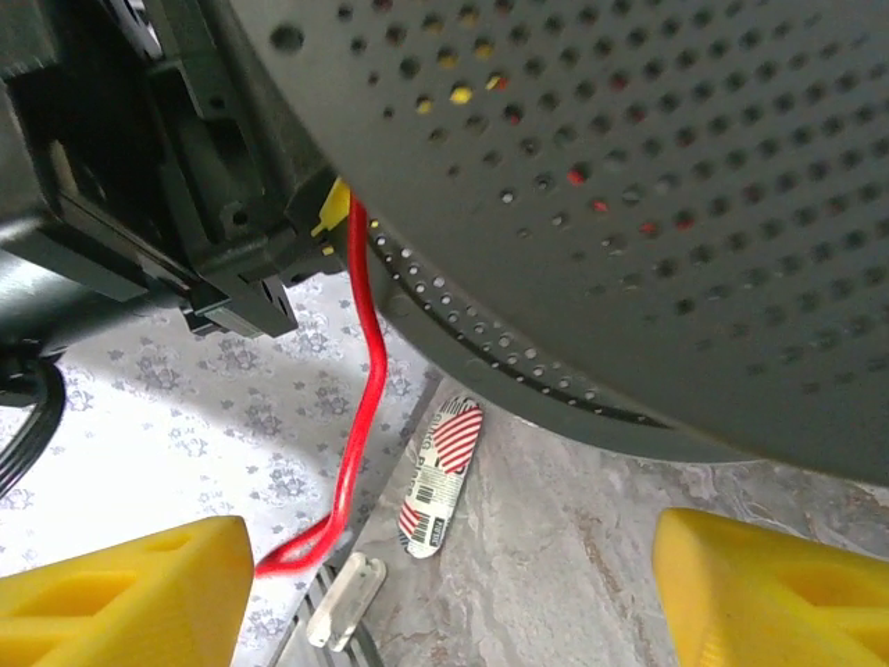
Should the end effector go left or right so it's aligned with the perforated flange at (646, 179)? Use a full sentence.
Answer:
Compared with the jaws, the perforated flange at (646, 179) is off to the right.
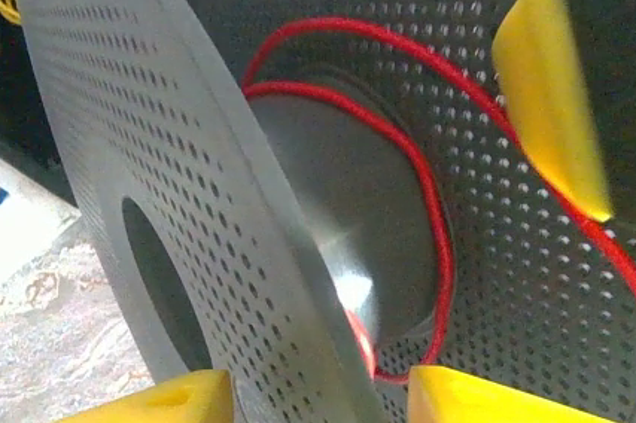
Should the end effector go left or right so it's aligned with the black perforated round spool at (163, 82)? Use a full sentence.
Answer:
Compared with the jaws, the black perforated round spool at (163, 82) is off to the left.
